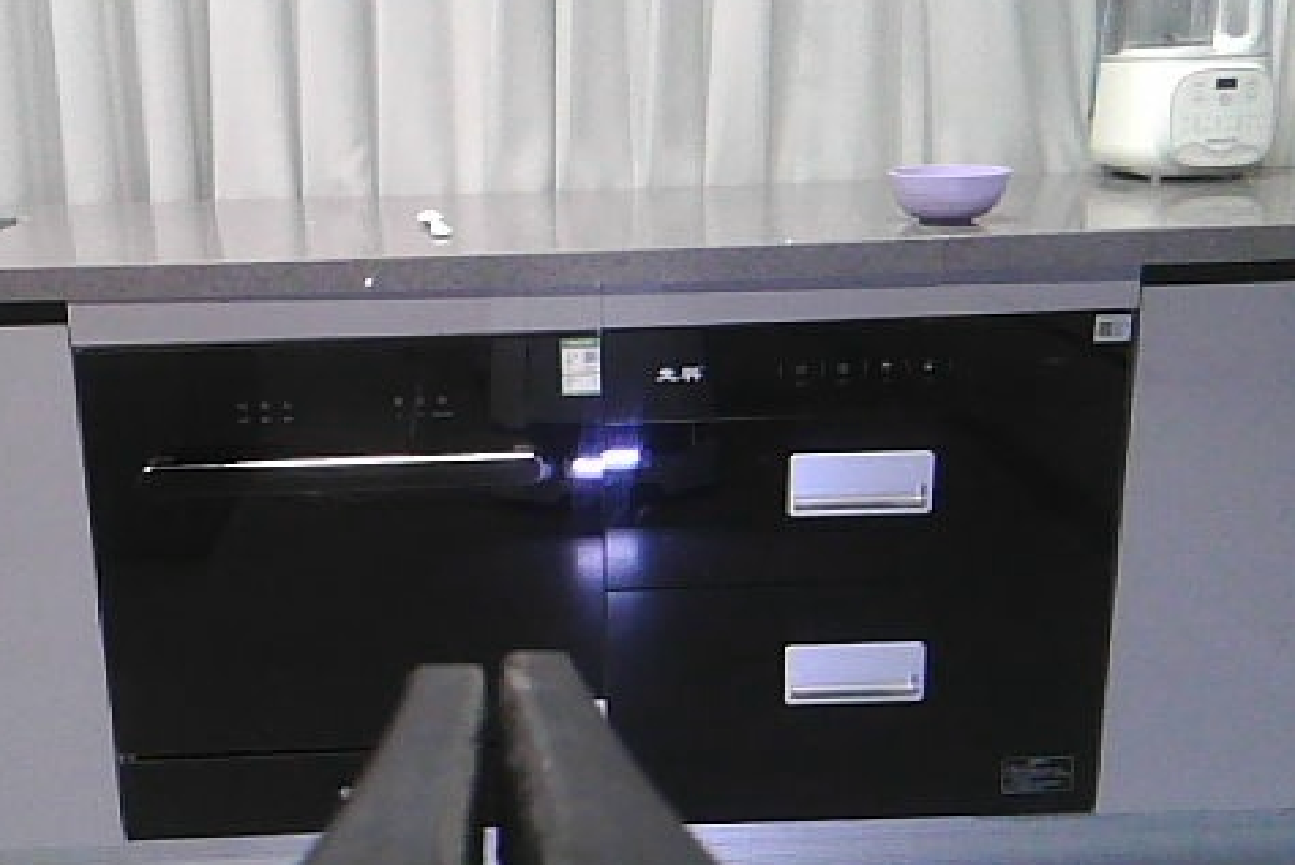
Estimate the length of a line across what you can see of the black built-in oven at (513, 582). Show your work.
Real span ≈ 115.8 cm
Edges: (102, 599), (1112, 559)
Span in pixels = √((1112 − 102)² + (599 − 559)²) = 1011 px
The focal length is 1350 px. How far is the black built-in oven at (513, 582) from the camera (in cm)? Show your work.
Distance = focal length × real span ÷ span in pixels = 1350 × 115.8 ÷ 1011 = 154.6 cm
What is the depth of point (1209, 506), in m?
1.54
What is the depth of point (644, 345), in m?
1.49
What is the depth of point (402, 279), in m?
1.46
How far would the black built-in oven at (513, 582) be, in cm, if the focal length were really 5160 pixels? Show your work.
Distance = focal length × real span ÷ span in pixels = 5160 × 115.8 ÷ 1011 = 591.0 cm
